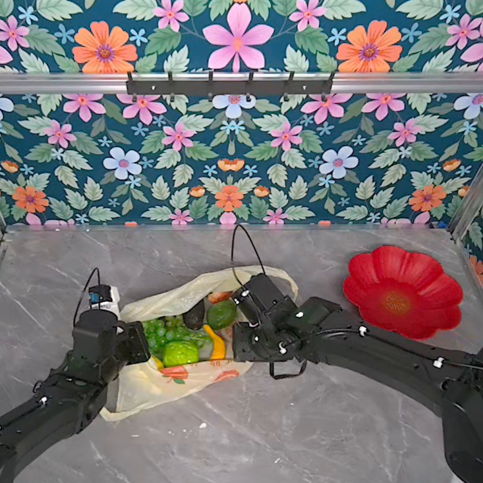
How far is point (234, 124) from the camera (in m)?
1.048
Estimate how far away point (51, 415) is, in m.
0.583
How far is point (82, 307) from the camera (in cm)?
108.0
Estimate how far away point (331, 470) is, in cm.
86.2
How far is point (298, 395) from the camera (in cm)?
94.8
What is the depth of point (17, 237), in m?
1.228
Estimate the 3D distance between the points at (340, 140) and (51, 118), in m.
0.636
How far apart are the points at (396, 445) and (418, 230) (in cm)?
59.1
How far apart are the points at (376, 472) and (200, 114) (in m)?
0.779
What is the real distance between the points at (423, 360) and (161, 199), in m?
0.804
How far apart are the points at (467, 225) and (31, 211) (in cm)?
111.2
